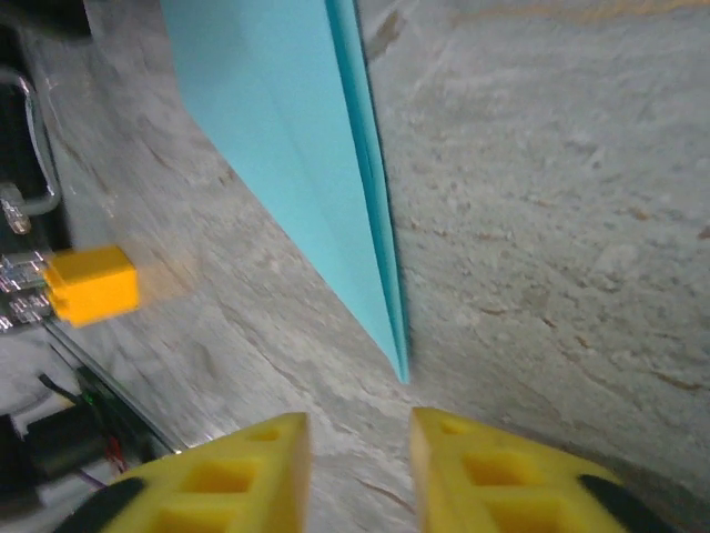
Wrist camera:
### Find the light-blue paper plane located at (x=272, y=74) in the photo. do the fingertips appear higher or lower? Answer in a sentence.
The fingertips are lower in the photo.

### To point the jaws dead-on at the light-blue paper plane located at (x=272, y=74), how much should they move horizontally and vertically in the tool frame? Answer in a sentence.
You'd go 25 millimetres left and 69 millimetres up.

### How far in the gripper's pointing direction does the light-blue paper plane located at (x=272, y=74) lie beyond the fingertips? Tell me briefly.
About 69 millimetres.

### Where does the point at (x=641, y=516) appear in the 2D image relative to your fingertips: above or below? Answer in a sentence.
The point at (x=641, y=516) appears below the fingertips in the 2D image.

